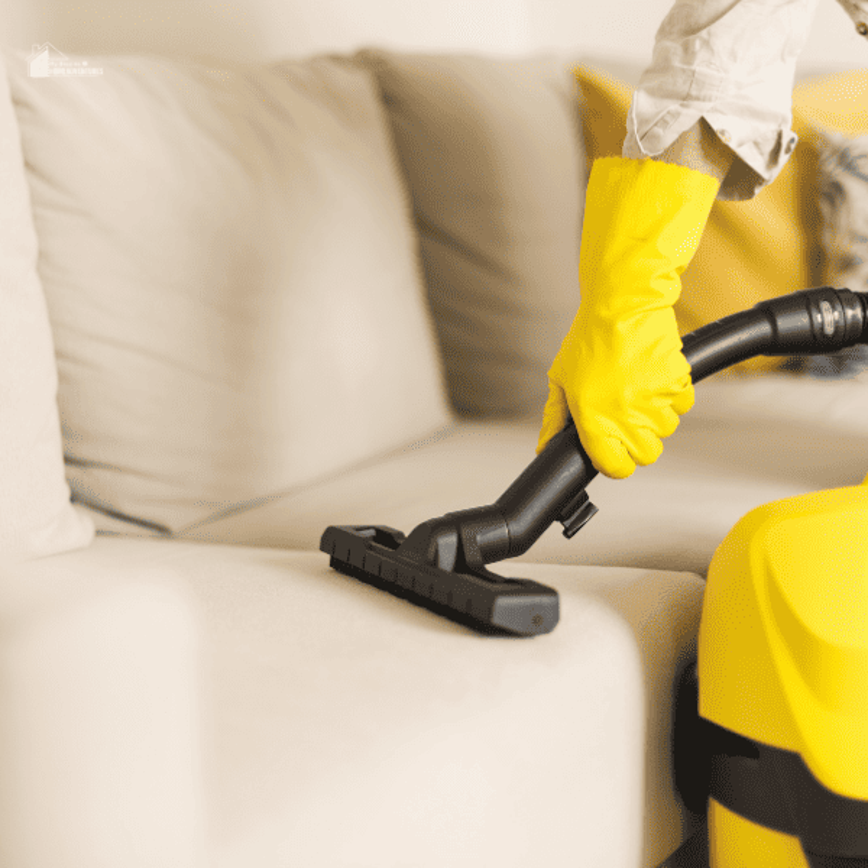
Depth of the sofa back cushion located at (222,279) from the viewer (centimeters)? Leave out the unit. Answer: 135.9
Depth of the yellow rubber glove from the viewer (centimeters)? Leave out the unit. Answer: 117.5
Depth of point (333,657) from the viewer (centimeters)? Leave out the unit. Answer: 98.0
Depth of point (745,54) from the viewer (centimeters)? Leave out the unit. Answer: 120.5
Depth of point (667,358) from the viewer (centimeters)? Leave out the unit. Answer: 116.3
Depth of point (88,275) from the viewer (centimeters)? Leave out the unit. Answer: 127.1
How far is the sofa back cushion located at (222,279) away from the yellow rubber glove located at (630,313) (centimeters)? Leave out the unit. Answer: 39.3
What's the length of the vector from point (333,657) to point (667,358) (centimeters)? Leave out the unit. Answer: 36.8
